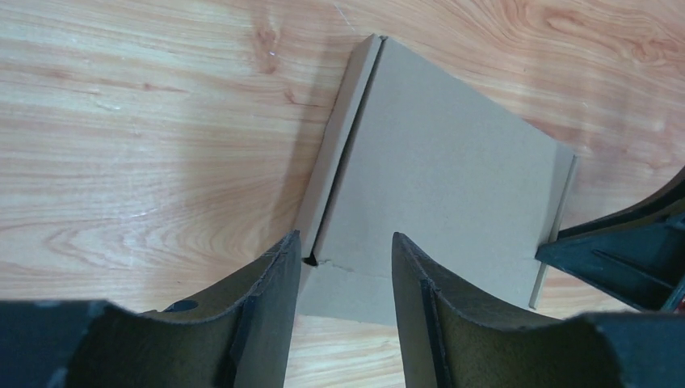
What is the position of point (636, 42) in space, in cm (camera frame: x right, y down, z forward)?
(28.5, -15.4, 34.3)

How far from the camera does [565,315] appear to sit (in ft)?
1.13

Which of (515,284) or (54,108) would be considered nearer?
(54,108)

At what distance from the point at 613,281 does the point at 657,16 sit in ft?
0.96

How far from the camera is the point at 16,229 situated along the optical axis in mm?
166

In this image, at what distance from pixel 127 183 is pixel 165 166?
2.1cm

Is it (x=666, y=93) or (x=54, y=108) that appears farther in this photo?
(x=666, y=93)

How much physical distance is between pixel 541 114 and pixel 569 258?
0.12 m

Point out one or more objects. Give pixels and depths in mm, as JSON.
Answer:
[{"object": "box", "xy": [436, 170], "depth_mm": 218}]

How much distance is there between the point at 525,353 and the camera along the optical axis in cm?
4.4

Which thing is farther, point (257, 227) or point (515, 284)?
point (515, 284)

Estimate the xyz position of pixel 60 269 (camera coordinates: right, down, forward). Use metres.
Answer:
(-0.145, 0.037, 0.174)

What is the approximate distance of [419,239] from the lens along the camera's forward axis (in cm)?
21.9

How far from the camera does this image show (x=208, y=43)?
19.0cm

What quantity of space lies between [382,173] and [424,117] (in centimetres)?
4.4

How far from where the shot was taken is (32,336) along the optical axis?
3.1 cm

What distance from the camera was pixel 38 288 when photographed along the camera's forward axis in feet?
0.56

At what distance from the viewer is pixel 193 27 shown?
186 millimetres
